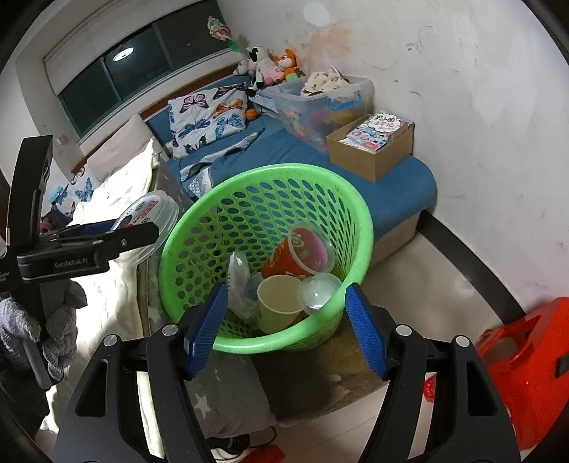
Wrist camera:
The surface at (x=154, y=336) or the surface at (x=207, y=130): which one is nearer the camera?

The surface at (x=154, y=336), it seems.

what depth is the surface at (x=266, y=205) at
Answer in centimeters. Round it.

Close to 37 cm.

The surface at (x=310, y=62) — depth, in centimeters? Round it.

92 cm, roughly.

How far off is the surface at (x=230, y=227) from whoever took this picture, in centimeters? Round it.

It's 37 cm away.

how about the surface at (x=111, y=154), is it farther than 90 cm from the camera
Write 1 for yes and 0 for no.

1

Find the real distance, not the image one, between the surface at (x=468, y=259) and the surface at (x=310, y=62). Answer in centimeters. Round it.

I'd say 120 cm.

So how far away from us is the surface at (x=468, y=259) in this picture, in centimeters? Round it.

62 cm, roughly.

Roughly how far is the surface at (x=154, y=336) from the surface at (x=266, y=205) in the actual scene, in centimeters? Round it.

Somewhere around 32 cm.

